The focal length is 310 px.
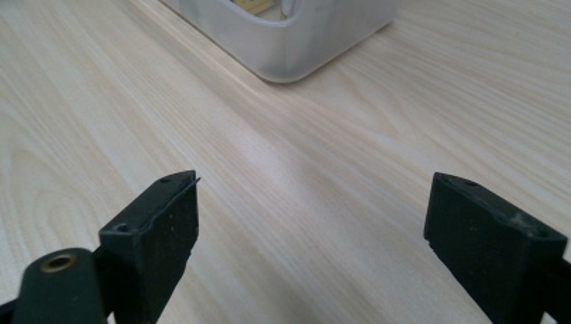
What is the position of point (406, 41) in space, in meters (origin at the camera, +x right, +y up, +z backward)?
(0.092, 0.091, -0.233)

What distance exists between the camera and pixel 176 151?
6.95 inches

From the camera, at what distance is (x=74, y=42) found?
0.234m

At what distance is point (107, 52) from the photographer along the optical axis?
0.227 metres

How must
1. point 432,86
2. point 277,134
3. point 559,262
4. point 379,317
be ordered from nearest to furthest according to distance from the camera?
point 559,262 < point 379,317 < point 277,134 < point 432,86

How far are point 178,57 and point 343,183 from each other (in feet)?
0.500

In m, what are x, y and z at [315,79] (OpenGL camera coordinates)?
(0.020, 0.056, -0.210)

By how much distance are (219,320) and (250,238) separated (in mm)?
37

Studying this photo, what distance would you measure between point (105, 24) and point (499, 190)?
30.2 cm

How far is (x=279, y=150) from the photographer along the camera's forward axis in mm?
177

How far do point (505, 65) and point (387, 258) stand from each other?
0.572ft

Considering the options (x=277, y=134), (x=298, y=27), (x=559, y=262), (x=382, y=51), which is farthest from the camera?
(x=382, y=51)

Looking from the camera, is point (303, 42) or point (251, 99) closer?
point (303, 42)

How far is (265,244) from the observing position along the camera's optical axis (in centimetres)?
14.6

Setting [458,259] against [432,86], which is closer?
[458,259]

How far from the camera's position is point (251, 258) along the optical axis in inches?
5.59

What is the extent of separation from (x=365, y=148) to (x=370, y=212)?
0.040 meters

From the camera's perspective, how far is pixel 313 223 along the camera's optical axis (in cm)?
15.2

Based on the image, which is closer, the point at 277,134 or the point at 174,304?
the point at 174,304

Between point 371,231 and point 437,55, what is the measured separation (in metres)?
0.151

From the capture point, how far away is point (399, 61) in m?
0.221

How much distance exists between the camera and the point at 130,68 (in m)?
0.217

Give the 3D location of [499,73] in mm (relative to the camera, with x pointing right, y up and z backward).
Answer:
(149, 61, -213)
